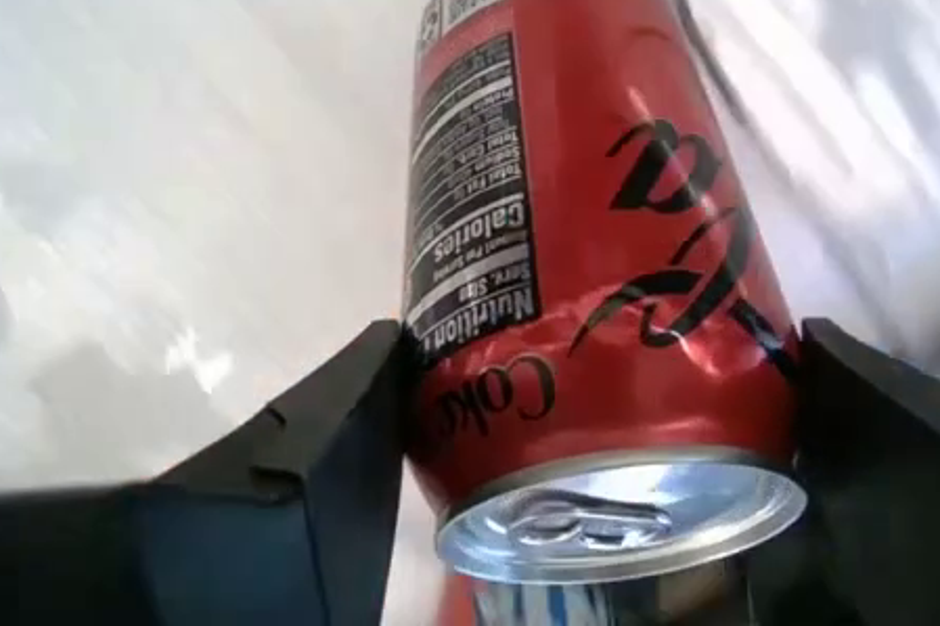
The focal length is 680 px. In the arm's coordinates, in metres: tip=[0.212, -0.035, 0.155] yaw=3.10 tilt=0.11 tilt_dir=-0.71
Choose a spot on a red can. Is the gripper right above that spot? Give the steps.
Red can: pixel (587, 292)
Going straight down, the gripper lands at: (616, 360)
Error right in the picture ≈ -0.005 m
Error up in the picture ≈ 0.017 m
Picture right, in the arm's axes = (cos(yaw), sin(yaw)) = (cos(3.10), sin(3.10)) = (-0.999, 0.042)
Picture up, in the arm's axes = (-sin(yaw), cos(yaw)) = (-0.042, -0.999)
Move = error right × picture right + error up × picture up = -0.005 × (-0.999, 0.042) + 0.017 × (-0.042, -0.999) = (0.004, -0.017) m
Goal = tip + move = (0.212, -0.035) + (0.004, -0.017) = (0.216, -0.052) m
Distance to move = √(0.004² + (-0.017)²) = 0.017 m
Lined up (within 0.02 m)? 0.017 < 0.02, so yes
